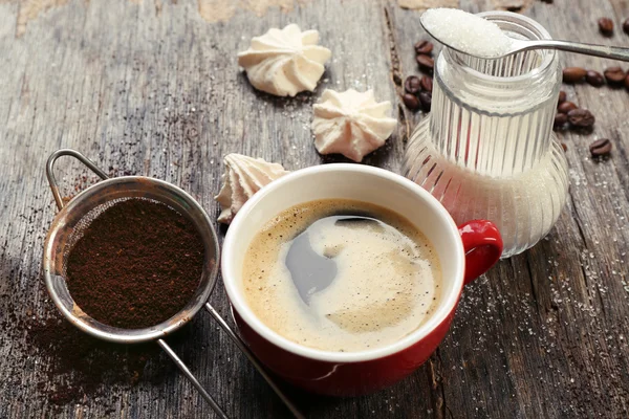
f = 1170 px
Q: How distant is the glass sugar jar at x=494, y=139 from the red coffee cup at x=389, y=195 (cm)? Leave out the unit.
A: 5.1
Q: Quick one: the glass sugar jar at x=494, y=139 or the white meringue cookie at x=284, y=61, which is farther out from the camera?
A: white meringue cookie
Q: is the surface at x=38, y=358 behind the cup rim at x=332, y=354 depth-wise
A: yes
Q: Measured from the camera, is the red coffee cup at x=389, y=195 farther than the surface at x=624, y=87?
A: no
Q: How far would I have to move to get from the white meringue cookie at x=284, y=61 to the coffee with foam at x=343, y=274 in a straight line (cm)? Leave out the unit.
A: 16.6
